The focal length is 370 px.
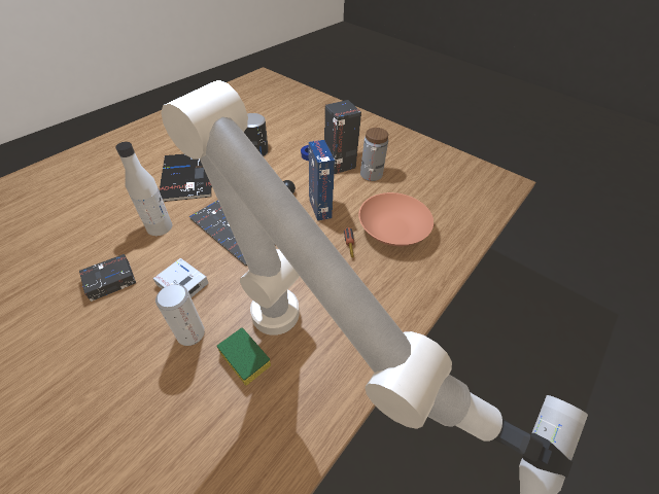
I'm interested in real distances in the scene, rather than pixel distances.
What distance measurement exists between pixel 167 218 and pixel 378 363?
67.5 centimetres

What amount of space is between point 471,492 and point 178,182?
1.301 m

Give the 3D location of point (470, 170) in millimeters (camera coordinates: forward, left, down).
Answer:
(1107, -421, -230)

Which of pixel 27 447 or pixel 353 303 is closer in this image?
pixel 353 303

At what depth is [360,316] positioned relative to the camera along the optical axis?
418 mm

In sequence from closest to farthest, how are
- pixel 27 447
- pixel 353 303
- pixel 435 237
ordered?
pixel 353 303, pixel 27 447, pixel 435 237

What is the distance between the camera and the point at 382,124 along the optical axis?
1.268 meters

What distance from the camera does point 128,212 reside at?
94.3 centimetres

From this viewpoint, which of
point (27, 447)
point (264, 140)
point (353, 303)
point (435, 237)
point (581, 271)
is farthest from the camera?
point (581, 271)

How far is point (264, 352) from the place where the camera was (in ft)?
2.206

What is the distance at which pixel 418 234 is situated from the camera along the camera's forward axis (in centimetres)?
90.5

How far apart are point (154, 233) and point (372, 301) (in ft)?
2.162

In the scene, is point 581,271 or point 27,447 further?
point 581,271

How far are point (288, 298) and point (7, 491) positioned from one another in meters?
0.509

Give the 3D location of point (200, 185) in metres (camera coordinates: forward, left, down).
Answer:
(1.005, 0.351, -0.166)

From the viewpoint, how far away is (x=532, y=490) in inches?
18.51

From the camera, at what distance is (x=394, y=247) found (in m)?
0.892

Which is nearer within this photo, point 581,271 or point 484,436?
point 484,436

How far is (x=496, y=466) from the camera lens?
1230 mm

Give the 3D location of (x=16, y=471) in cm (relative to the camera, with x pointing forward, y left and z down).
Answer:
(56.3, 47.5, 34.2)

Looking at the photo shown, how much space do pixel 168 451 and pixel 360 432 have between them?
852mm

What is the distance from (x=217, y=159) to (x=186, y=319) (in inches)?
12.74

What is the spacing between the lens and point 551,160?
2420mm
